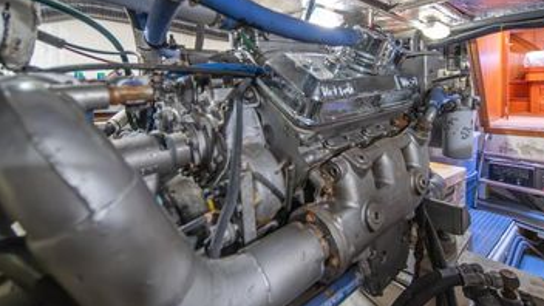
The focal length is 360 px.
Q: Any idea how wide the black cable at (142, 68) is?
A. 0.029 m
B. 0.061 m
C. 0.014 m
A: C
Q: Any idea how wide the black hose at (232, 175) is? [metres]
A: 0.022 m
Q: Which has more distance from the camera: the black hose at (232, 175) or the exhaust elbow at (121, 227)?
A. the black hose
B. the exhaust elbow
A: A
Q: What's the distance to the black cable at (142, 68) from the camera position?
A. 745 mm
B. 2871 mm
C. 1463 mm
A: A
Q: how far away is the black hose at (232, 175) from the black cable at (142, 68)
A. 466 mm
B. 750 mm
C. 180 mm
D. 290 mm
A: D
